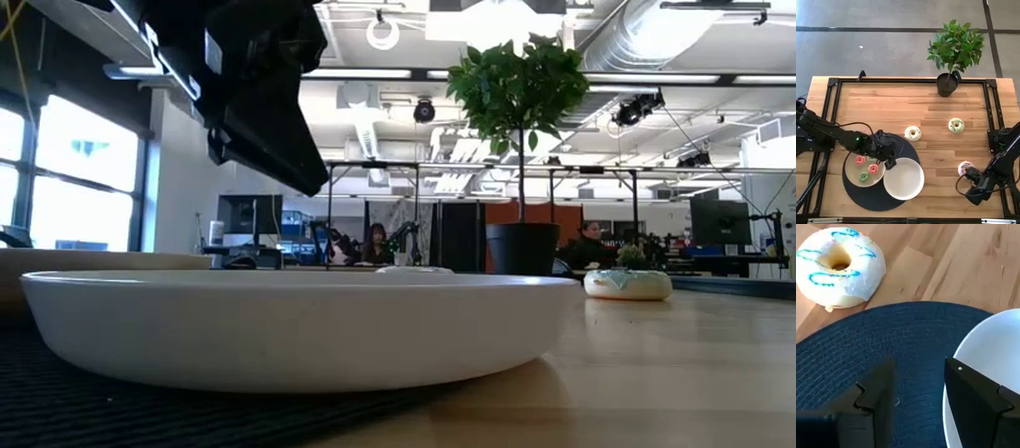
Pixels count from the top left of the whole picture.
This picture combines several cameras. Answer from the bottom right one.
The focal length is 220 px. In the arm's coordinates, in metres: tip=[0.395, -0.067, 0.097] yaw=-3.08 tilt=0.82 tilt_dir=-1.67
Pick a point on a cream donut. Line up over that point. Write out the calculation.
Cream donut: at (839, 259)
Spot straight below the gripper: (900, 397)
Error right in the image: about -0.063 m
Error up in the image: about 0.124 m
Image right, in the arm's axes = (cos(yaw), sin(yaw)) = (cos(-3.08), sin(-3.08)) = (-0.998, -0.062)
Image up, in the arm's axes = (-sin(yaw), cos(yaw)) = (0.062, -0.998)
Move = error right * image right + error up * image up = -0.063 * (-0.998, -0.062) + 0.124 * (0.062, -0.998) = (0.071, -0.120) m
Target = tip + move = (0.395, -0.067) + (0.071, -0.120) = (0.466, -0.187) m
Distance to move = sqrt(0.071^2 + (-0.120)^2) = 0.139 m
Already lined up (within 0.02 m)? 0.139 >= 0.02, so no
